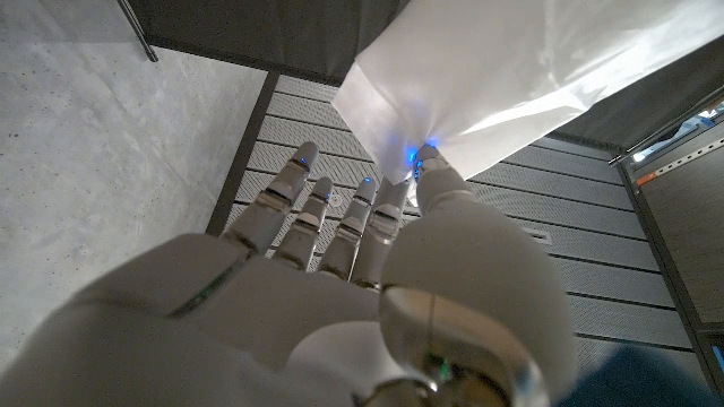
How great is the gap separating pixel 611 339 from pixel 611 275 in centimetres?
39.0

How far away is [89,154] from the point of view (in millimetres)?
635

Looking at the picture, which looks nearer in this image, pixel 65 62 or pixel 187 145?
pixel 65 62

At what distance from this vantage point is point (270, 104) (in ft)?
5.401

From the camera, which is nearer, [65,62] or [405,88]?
[405,88]

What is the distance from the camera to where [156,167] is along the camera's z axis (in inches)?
34.07

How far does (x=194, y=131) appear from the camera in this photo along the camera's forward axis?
1.040 meters

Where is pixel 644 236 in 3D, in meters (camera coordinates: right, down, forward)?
(1.947, 0.157, 1.773)

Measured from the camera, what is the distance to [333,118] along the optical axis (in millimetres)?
1681

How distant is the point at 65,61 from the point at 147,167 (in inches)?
13.01

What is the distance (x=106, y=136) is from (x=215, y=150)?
1.836ft

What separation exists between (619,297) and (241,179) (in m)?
2.310

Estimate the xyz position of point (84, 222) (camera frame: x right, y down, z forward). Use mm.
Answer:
(-727, 23, 653)

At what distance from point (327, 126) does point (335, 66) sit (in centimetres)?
94.5

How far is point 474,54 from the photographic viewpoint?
0.118 m

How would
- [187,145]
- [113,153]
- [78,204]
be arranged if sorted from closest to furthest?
[78,204]
[113,153]
[187,145]

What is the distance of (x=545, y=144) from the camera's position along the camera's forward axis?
1.932 m

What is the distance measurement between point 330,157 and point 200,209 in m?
0.726

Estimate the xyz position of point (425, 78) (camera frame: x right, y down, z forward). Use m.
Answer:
(0.029, -0.059, 0.121)

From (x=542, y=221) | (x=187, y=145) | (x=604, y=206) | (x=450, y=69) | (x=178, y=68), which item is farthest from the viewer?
(x=604, y=206)

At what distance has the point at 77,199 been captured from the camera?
24.64 inches

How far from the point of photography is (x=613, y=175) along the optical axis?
1.942 meters

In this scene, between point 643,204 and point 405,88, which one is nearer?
point 405,88
